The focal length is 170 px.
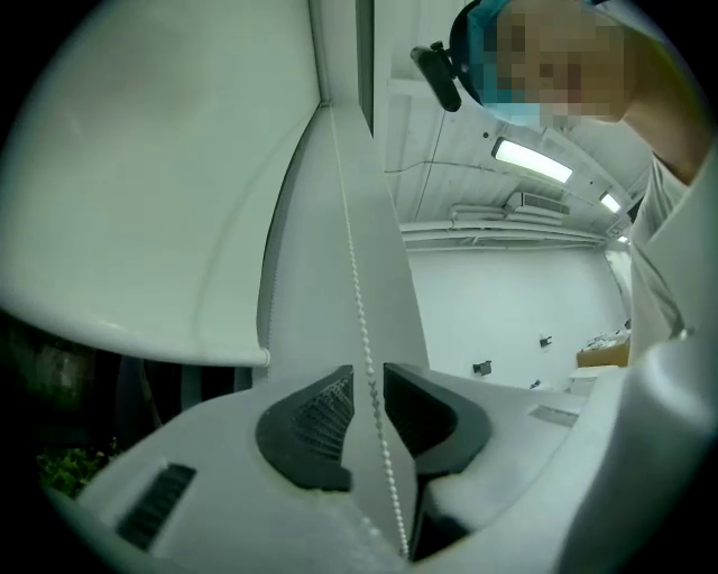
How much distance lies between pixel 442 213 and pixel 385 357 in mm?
2086

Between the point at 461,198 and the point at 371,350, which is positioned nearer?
the point at 371,350

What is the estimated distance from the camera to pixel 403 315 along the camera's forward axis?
0.210 m

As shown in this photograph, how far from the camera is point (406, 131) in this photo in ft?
3.286

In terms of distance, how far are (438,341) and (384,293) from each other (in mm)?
1600

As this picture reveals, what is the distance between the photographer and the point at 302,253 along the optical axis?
25.0 centimetres

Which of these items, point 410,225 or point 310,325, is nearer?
point 310,325

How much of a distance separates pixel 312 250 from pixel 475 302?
1.978 metres

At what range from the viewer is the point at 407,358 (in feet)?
0.616

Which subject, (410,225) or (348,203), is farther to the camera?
(410,225)

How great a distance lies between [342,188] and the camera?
30.6cm

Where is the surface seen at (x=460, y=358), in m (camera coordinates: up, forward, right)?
(-0.724, 1.458, 0.986)

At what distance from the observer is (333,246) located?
25.3 cm

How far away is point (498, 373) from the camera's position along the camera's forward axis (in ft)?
4.419

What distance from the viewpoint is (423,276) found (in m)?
1.814

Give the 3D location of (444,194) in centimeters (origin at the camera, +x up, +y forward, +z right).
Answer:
(96.5, 155.7, 88.7)

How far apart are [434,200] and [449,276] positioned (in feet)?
2.844
